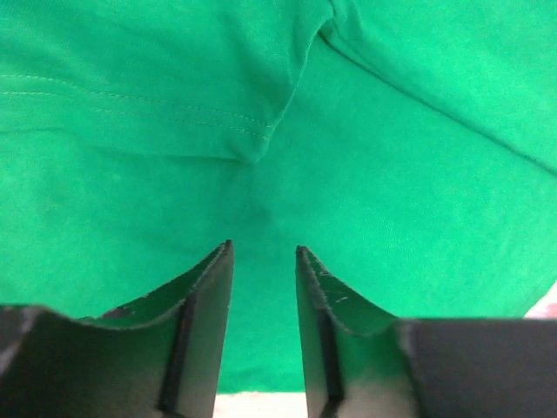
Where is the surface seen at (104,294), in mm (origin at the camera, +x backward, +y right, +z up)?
(-180, -92, -45)

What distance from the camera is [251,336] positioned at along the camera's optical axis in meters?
0.238

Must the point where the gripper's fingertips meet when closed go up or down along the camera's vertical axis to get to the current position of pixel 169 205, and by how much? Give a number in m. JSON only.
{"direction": "up", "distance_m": 0.020}

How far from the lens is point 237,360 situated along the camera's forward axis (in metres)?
0.244

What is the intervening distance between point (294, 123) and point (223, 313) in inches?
3.97

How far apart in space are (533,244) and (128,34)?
1.214 ft

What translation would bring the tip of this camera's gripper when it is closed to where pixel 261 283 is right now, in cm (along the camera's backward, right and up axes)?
(-6.9, -0.4, -2.9)

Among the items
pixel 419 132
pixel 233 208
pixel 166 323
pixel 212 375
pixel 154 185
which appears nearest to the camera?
pixel 166 323

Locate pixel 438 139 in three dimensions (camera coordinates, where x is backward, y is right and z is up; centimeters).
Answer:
(-21.6, 10.3, 4.5)

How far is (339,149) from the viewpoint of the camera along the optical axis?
19.3 centimetres

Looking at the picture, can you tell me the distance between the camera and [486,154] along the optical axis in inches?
9.38

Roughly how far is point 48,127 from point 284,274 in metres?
0.149

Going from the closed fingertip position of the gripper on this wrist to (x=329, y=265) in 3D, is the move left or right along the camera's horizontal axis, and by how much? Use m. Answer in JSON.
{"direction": "right", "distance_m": 0.041}

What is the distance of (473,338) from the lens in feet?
0.105

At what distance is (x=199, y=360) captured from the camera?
92 millimetres

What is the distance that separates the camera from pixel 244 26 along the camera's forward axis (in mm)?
143

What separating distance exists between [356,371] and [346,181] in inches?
6.38

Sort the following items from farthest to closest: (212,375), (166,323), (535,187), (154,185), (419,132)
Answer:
(535,187), (419,132), (154,185), (212,375), (166,323)

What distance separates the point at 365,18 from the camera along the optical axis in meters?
0.162

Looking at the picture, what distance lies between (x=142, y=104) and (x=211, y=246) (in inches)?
3.29

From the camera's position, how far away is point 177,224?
178mm

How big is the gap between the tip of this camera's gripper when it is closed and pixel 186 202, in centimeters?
5.2

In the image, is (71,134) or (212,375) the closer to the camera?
(212,375)

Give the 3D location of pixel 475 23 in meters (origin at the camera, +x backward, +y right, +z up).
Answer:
(-0.186, 0.109, 0.103)

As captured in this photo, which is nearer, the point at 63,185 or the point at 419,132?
the point at 63,185

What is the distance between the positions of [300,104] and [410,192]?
0.104 m

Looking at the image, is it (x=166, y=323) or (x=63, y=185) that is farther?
(x=63, y=185)
